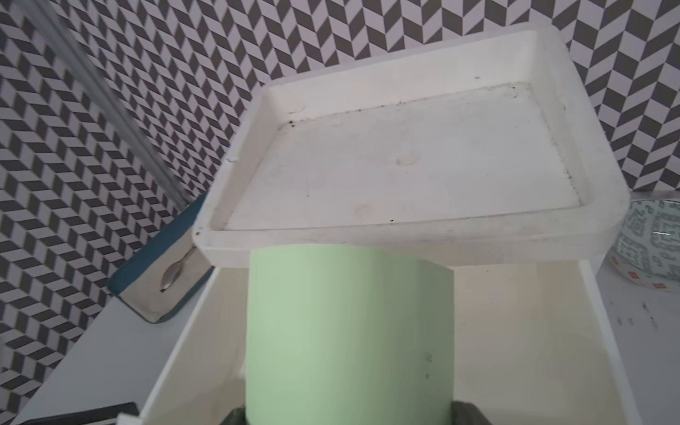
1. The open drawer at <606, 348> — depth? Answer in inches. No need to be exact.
6
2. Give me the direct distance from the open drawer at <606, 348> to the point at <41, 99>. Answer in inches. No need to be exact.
31
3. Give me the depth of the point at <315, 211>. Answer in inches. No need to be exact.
9
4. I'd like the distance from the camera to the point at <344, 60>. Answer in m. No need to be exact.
0.48
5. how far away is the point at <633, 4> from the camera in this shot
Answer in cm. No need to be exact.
37
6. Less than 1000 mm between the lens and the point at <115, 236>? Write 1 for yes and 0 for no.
1
